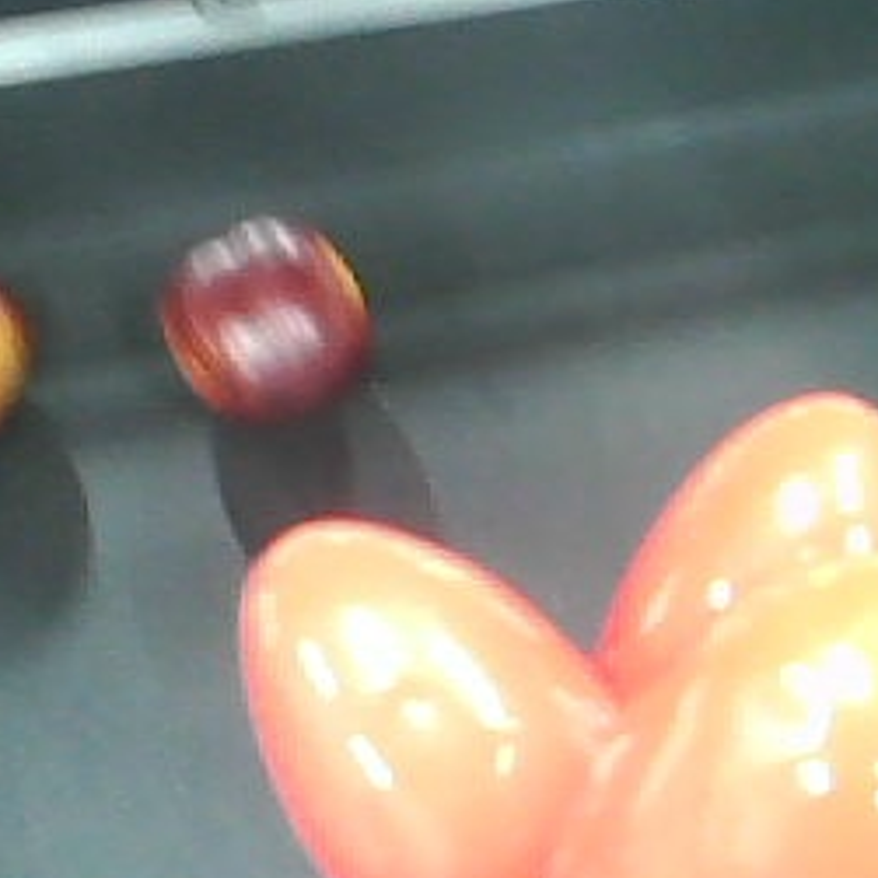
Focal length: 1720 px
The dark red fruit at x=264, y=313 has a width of 6 centimeters.
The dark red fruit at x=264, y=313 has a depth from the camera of 54 centimeters.
